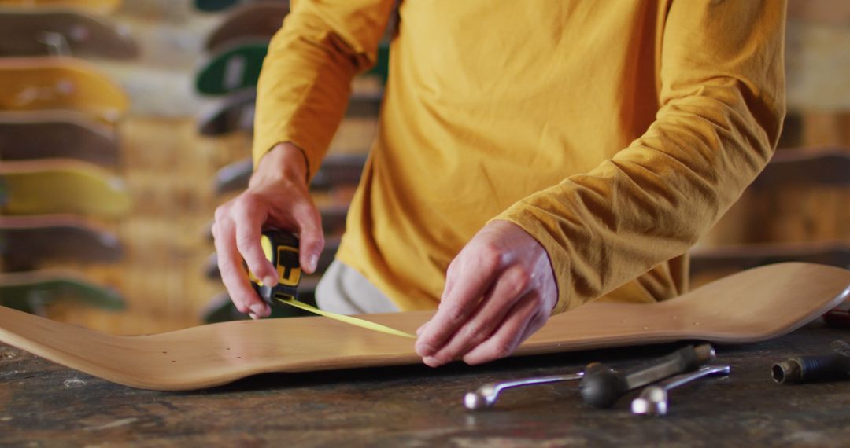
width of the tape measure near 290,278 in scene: 76 millimetres
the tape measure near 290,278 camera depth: 1428 millimetres
